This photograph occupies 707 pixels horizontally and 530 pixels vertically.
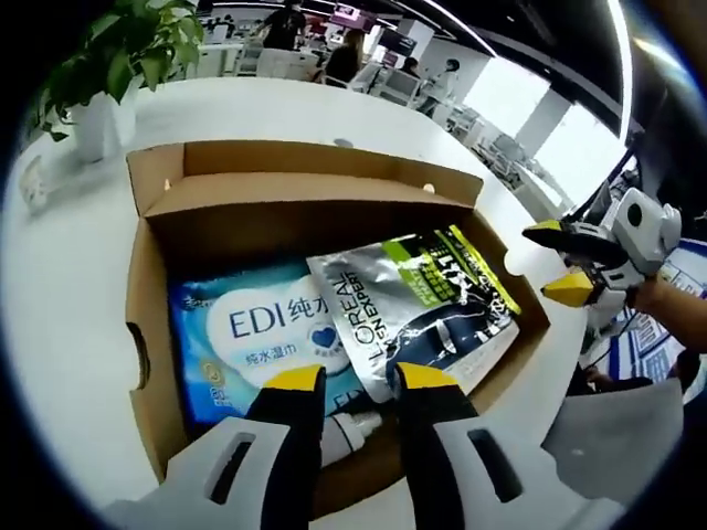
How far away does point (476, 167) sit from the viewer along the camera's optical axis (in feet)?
2.290

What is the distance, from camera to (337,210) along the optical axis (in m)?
0.154

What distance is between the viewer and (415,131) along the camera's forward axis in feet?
2.161

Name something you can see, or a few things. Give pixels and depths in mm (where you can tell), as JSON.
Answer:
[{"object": "blue wipes pack", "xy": [249, 331], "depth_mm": 131}, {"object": "shoe box", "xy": [141, 331]}]

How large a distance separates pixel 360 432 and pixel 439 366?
66 millimetres

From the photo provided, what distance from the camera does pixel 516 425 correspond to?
0.600ft

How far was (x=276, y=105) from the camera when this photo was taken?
438mm

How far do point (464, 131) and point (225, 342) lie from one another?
482.2 cm

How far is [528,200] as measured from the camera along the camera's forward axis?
70.80 inches

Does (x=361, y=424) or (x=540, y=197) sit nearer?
(x=361, y=424)

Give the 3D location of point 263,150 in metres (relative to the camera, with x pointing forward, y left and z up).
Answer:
(0.230, 0.113, 0.128)

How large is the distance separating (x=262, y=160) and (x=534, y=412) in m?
0.480

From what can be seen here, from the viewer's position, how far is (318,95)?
1.932ft

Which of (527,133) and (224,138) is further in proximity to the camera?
(527,133)

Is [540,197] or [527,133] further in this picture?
[527,133]

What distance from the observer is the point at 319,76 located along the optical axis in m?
1.921

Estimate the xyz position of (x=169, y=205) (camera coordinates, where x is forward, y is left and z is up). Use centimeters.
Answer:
(9.7, 11.1, 3.2)

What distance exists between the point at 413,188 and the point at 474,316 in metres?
0.190
